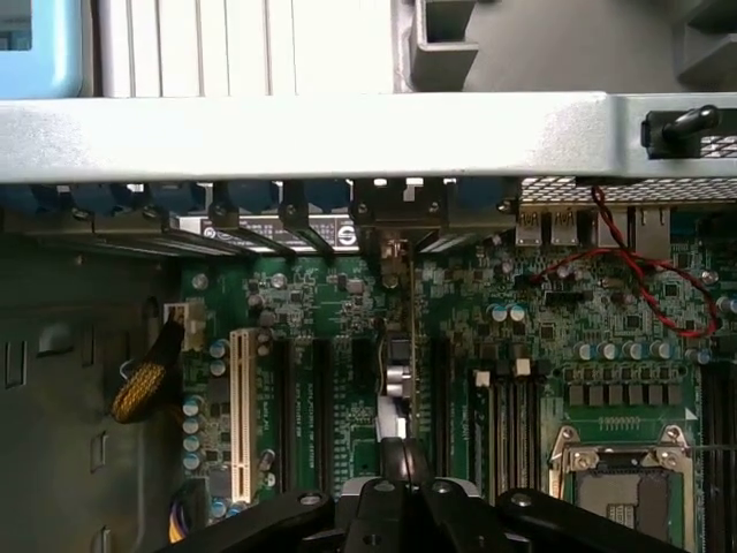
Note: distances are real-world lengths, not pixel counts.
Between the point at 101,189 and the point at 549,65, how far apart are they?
0.240 metres

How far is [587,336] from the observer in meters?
0.239

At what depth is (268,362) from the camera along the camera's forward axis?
23.9 centimetres

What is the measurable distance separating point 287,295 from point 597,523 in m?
0.180

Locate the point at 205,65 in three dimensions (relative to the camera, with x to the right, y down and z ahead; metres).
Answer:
(-0.095, -0.127, 0.262)

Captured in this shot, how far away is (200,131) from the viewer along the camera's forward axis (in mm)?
89

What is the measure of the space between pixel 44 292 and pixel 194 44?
0.596 ft

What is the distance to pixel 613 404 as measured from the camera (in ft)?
0.782

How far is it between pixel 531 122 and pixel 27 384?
16.3cm

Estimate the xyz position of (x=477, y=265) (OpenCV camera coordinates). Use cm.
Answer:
(5.8, -0.9, 24.1)

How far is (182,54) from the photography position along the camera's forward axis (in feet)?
0.860

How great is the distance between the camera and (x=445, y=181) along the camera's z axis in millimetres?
132

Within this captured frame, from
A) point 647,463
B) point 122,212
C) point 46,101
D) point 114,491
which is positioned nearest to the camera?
point 46,101

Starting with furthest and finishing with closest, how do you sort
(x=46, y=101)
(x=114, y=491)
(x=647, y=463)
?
(x=647, y=463)
(x=114, y=491)
(x=46, y=101)

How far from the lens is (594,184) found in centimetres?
11.0

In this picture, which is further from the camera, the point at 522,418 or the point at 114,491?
the point at 522,418

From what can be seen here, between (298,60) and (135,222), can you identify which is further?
(298,60)

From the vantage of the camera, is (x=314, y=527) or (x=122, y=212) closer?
(x=314, y=527)

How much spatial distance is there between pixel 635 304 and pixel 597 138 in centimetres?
18.4

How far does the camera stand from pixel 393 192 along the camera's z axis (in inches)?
5.10

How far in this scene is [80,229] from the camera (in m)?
0.131

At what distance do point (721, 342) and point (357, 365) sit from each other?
191 millimetres

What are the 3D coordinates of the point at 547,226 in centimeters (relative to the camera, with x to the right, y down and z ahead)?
(9.1, -2.8, 22.8)
